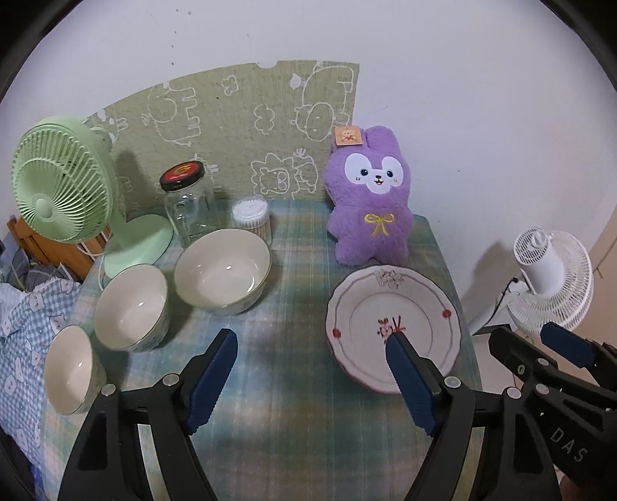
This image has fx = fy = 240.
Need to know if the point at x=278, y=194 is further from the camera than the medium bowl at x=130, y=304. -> Yep
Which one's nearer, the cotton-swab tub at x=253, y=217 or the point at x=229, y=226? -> The cotton-swab tub at x=253, y=217
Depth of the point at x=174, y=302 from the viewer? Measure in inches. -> ~12.2 inches
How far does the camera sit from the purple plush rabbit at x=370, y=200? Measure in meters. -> ~0.309 meters
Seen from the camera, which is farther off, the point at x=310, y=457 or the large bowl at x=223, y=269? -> The large bowl at x=223, y=269
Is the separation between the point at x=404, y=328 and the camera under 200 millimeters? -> Nope
